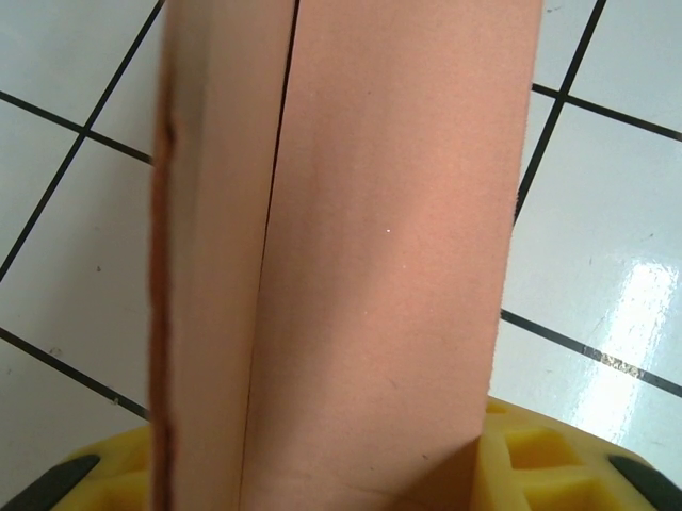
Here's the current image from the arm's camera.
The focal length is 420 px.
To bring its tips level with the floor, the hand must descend 7.7 cm.
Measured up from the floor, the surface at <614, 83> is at 0.0 cm.
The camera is 17.5 cm above the floor.
